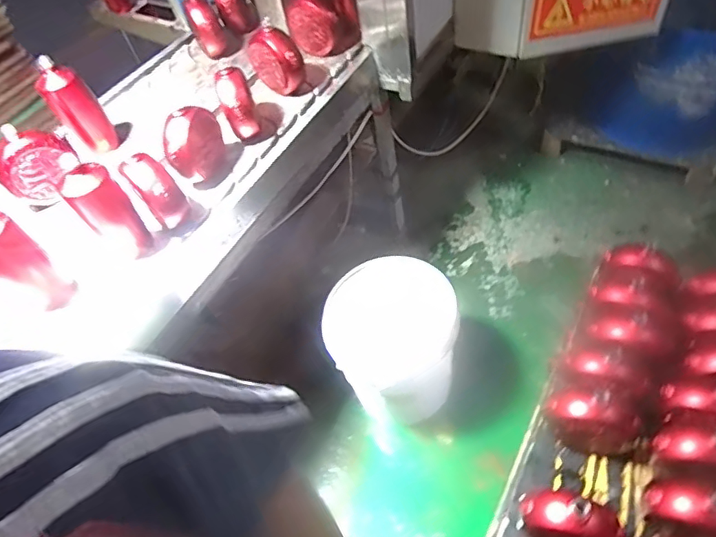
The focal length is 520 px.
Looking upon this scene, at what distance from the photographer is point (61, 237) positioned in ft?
3.655

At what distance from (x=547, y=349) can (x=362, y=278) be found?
1.977ft

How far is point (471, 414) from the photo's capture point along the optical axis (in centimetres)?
141.8

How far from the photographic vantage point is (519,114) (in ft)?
7.722

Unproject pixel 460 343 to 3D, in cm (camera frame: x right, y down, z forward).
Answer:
(31.7, 23.2, 158.1)

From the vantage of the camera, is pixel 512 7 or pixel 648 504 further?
pixel 512 7

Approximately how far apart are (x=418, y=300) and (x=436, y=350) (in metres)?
0.131

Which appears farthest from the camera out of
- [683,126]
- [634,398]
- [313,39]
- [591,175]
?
[591,175]

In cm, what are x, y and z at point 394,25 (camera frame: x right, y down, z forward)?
(9.4, -60.2, 128.6)

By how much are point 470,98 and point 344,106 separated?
46.02 inches

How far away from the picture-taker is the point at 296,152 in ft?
3.619

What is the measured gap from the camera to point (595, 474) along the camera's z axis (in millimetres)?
821

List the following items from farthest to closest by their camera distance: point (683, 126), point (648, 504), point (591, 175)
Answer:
1. point (591, 175)
2. point (683, 126)
3. point (648, 504)

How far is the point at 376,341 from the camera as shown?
1.294 metres

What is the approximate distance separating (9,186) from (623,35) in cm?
150.2

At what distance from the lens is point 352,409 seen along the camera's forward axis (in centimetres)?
144.8

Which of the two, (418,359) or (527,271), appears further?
(527,271)

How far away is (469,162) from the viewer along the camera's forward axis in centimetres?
194.5

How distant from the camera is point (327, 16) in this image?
1220 mm

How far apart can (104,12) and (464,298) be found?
1373 mm

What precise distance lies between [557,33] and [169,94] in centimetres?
99.8

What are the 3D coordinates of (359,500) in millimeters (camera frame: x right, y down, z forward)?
(7, 583, 1312)

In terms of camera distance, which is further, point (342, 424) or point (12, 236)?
point (342, 424)
